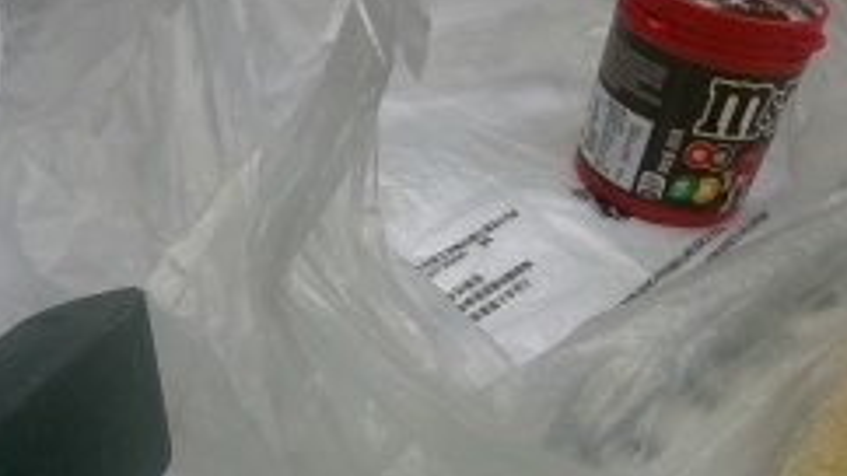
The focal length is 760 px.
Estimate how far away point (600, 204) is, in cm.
27.2
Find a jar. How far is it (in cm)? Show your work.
Pixel: (698, 85)
Edge pixels: (598, 64), (780, 116)
Span in the image = √((780 - 598)² + (116 - 64)²) = 189 px
Actual span ≈ 6.1 cm
Distance = focal length · actual span / span in the image = 760 · 6.1 / 189 = 24.5 cm
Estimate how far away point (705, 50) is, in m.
0.23
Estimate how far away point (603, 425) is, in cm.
14.6
